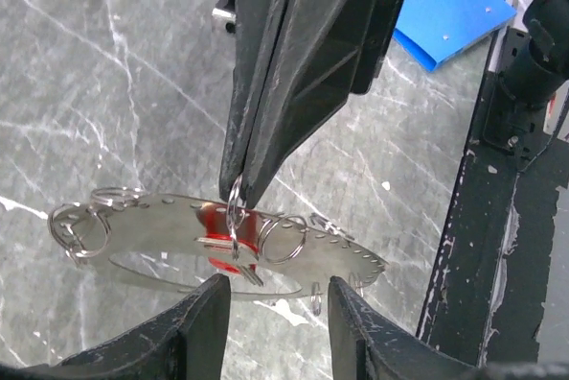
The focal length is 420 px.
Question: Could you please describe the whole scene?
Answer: A black robotic gripper reaches down from the top towards a curved, shiny metallic piece with small rings along it and a red part in the middle. More black gripper fingers show at the bottom edge, above a grey, marble-patterned surface. A blue item and some worn black hardware are on the right.

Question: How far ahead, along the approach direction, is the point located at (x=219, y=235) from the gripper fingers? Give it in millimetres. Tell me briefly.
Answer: The point located at (x=219, y=235): 18 millimeters.

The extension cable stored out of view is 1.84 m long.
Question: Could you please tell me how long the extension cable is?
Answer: The extension cable is 1.84 m long.

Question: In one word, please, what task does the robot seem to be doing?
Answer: Grasping

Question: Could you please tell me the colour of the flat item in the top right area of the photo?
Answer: Bright blue

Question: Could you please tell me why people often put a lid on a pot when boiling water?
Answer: A lid traps heat, so the water comes to the boil faster and uses less energy.

